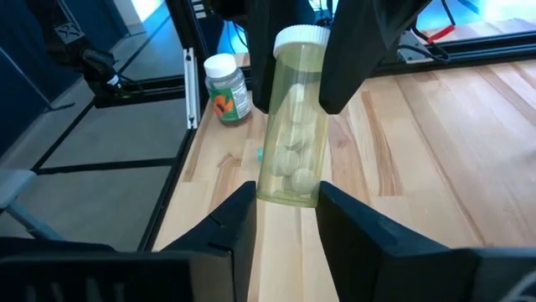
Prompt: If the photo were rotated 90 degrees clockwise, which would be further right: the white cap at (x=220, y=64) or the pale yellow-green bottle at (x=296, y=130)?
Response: the white cap

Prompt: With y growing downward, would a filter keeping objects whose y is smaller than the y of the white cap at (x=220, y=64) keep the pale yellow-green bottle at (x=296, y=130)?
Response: no

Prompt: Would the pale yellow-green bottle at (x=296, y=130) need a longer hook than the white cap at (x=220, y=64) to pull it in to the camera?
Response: no

